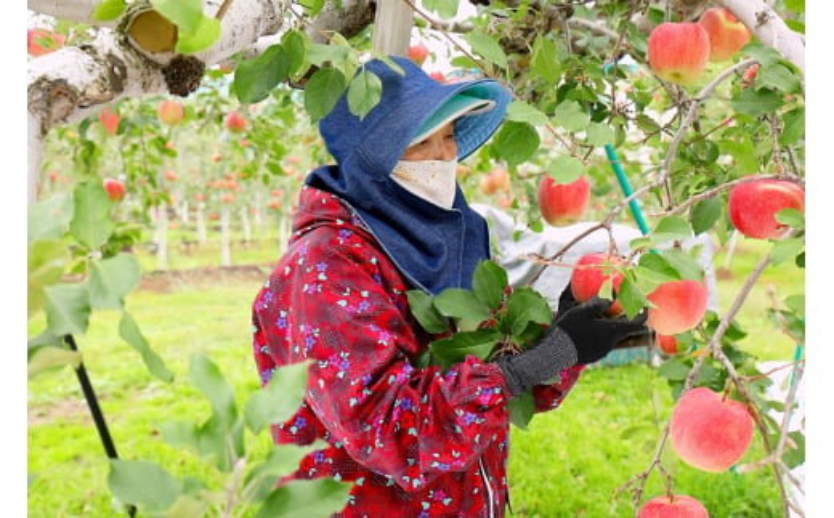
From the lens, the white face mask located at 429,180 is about 1.71 m away.
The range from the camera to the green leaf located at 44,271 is 0.96 m.
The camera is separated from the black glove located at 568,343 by 1.54 m.
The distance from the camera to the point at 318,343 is 1.50 m.
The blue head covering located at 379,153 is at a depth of 1.62 m.
